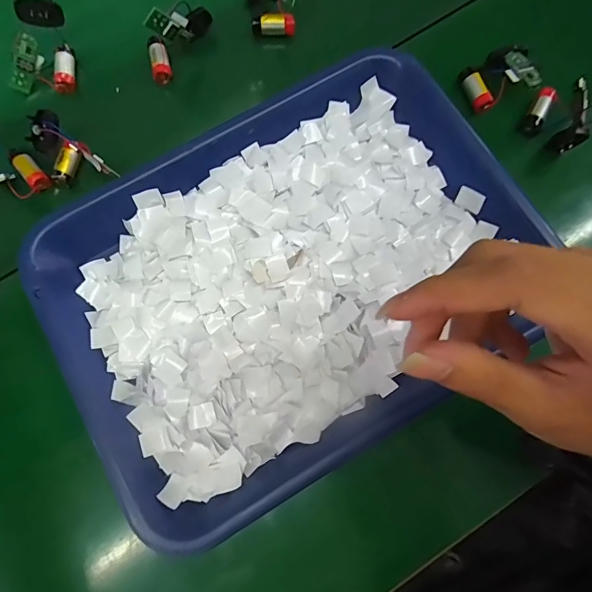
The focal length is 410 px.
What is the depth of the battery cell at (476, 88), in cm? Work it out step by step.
Opposite edges: (464, 70), (486, 110)
Real size ≈ 3.8 cm
Size in the image = sqrt((486 - 464)^2 + (110 - 70)^2) = 46 px
Depth = focal length * real size / size in the image = 410 * 3.8 / 46 = 33.9 cm
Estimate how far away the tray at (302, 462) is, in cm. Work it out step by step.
Opposite edges: (78, 412), (515, 181)
Real size ≈ 35.8 cm
Size in the image = sqrt((515 - 78)^2 + (412 - 181)^2) = 494 px
Depth = focal length * real size / size in the image = 410 * 35.8 / 494 = 29.7 cm
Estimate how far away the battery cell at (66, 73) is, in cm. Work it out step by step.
Opposite edges: (65, 48), (66, 93)
Real size ≈ 3.9 cm
Size in the image = sqrt((66 - 65)^2 + (93 - 48)^2) = 45 px
Depth = focal length * real size / size in the image = 410 * 3.9 / 45 = 35.5 cm
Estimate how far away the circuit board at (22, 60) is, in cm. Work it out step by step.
Opposite edges: (28, 34), (21, 93)
Real size ≈ 5.0 cm
Size in the image = sqrt((28 - 21)^2 + (93 - 34)^2) = 59 px
Depth = focal length * real size / size in the image = 410 * 5.0 / 59 = 34.7 cm
